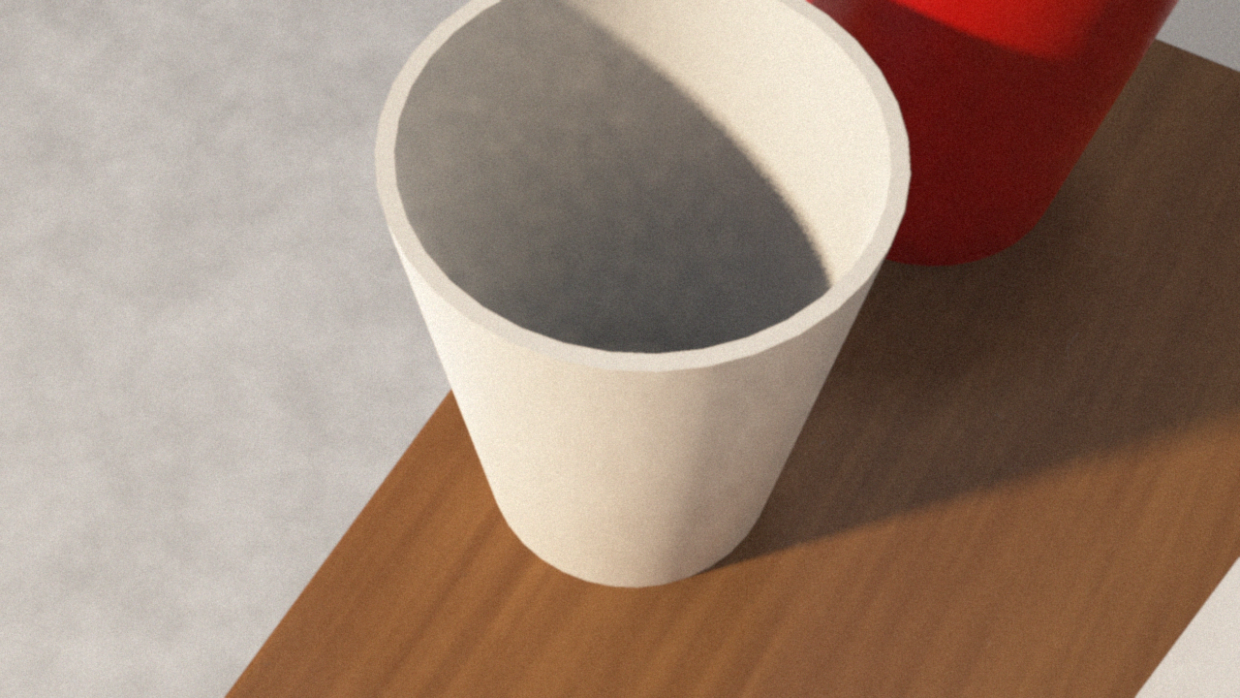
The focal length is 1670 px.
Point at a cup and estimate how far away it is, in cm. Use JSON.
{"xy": [640, 246], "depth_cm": 33.6}
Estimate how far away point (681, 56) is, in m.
0.298
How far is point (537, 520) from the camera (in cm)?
31.3
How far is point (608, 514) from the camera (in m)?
0.295
